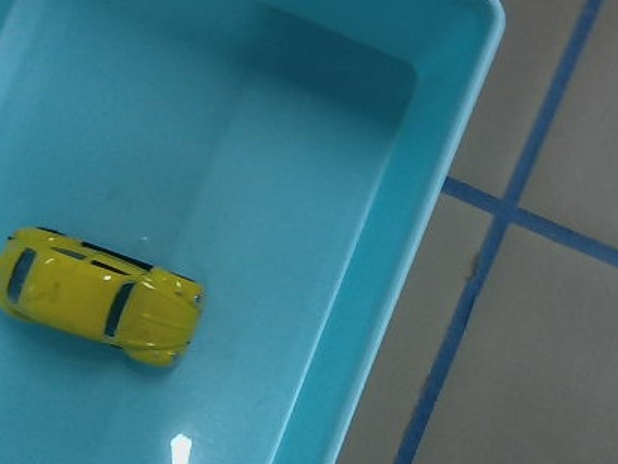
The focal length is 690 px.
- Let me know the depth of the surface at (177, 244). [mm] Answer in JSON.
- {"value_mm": 389}
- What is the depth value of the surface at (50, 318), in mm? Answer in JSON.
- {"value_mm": 346}
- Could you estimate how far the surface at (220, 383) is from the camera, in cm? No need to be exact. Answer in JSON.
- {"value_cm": 39}
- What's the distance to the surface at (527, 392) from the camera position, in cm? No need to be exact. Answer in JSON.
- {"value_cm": 41}
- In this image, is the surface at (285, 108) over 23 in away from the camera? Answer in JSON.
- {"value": false}
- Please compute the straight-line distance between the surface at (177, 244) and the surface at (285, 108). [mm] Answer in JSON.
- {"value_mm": 98}
